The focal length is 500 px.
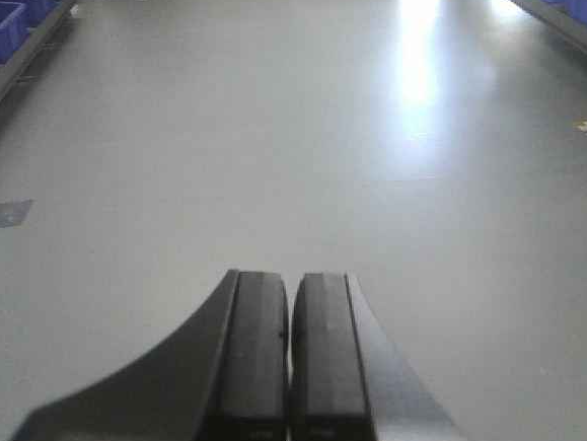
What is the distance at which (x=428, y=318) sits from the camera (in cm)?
123.1

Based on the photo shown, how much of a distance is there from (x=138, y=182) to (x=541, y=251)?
1.28 m

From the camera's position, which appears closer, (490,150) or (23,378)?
(23,378)

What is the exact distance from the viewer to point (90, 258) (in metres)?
1.47

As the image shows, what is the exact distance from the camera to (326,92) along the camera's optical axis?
217.3cm

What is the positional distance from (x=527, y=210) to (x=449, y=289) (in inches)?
16.25

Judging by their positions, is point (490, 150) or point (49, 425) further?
point (490, 150)

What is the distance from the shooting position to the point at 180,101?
2208mm

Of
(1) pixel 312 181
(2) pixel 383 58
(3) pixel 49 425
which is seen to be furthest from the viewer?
(2) pixel 383 58

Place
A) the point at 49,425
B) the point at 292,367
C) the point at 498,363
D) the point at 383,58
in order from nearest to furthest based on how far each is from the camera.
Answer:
the point at 49,425
the point at 292,367
the point at 498,363
the point at 383,58

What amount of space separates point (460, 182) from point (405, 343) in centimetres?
66.2

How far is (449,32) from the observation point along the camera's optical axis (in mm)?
2620

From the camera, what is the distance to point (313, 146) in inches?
72.82

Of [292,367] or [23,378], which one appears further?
[23,378]

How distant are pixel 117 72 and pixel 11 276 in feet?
4.68

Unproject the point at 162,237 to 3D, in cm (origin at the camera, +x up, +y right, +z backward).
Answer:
(-5.2, -39.7, -152.0)

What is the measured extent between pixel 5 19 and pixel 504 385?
2522 mm

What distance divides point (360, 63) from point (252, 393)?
2.46m

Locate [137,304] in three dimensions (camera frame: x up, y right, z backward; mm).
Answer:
(-220, -409, -1324)

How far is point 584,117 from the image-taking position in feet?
6.19

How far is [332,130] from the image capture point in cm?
193.1

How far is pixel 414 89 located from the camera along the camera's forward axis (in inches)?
84.55

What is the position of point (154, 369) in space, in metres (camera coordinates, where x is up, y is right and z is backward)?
(-0.025, -0.023, -0.085)
